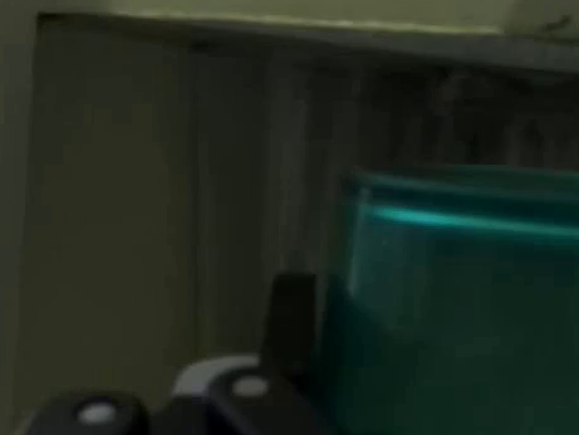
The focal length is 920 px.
### From this vantage point, how far off is the point at x=65, y=29, in mm? Tell me briefly.
Around 251 millimetres.

### From this vantage point, how far off is the point at x=299, y=301, in mm? Tell me briefly.
Around 147 millimetres.

### From this vantage point, how far off is the point at x=499, y=58, in mm? Tell me briefly.
Around 231 millimetres.

### From this vantage point, how far off is the point at x=229, y=57, in mm? Tell me briefly.
Around 309 millimetres.

### From this vantage point, how far off is the point at x=205, y=108, in mm? Tell me briefly.
Around 317 millimetres.

### From this vantage point, how far off is the point at x=0, y=34, in mm? Tell me briefly.
Around 226 millimetres.

